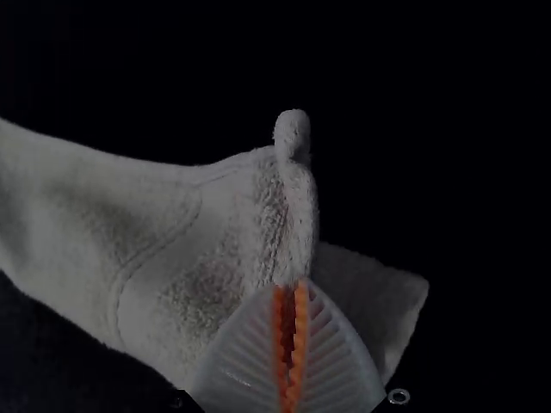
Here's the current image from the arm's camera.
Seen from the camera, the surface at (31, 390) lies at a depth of 10.1 in.
